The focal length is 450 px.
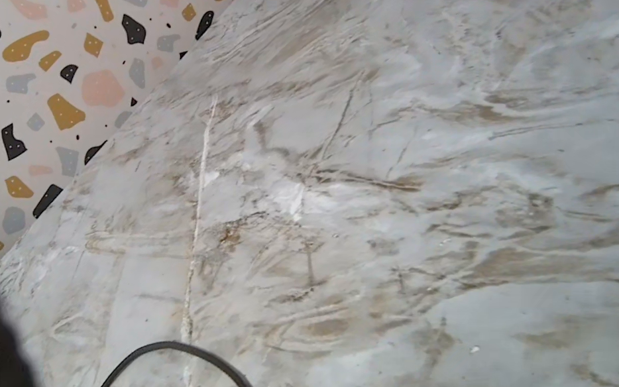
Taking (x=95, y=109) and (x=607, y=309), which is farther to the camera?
(x=95, y=109)

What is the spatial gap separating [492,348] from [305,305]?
0.321ft

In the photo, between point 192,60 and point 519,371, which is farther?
point 192,60

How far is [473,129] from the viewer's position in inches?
12.04

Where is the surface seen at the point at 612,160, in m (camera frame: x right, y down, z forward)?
(0.138, -0.013, 0.256)

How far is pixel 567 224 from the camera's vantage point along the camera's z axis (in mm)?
243

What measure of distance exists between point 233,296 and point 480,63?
22.0cm

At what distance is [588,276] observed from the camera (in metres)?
0.223

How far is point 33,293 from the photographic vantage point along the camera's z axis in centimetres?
41.8

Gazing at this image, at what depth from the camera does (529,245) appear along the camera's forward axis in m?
0.243

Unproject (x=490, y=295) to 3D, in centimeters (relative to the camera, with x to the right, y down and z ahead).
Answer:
(8.1, 4.6, 23.4)

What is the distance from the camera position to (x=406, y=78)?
0.367 metres

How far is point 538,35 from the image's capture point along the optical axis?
334 mm

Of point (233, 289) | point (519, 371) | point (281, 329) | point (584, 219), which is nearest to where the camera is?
point (519, 371)

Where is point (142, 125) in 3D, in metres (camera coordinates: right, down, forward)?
(-0.213, -0.081, 0.542)

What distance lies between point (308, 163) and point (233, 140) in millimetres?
103

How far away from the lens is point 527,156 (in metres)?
0.277

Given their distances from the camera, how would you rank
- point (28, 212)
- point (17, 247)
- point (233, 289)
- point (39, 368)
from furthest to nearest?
point (28, 212) → point (17, 247) → point (39, 368) → point (233, 289)

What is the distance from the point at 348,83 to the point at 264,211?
128mm

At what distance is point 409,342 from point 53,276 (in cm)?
37.0

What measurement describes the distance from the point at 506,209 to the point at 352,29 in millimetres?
248

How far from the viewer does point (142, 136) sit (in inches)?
20.61

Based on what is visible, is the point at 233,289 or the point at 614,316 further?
the point at 233,289
